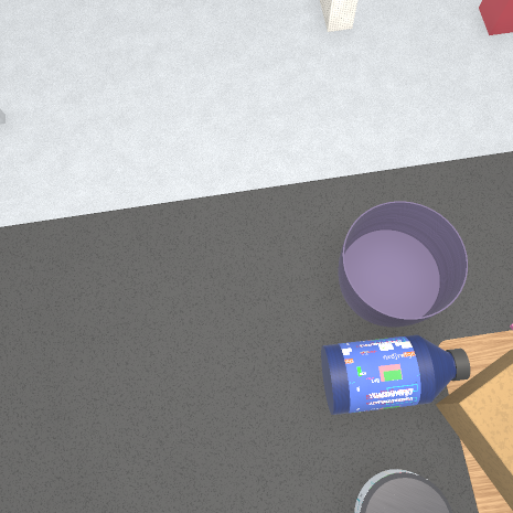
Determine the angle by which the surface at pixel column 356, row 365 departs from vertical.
Roughly 77°.
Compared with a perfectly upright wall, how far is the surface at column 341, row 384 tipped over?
Roughly 77°.
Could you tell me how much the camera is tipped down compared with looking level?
Roughly 71°.
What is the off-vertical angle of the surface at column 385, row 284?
Roughly 90°.
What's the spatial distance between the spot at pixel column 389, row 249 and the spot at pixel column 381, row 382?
Roughly 15.9 cm.
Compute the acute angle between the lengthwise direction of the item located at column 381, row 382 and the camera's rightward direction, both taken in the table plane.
Roughly 6°.
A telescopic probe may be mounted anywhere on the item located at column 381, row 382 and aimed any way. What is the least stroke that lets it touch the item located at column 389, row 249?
Roughly 1.0 cm.
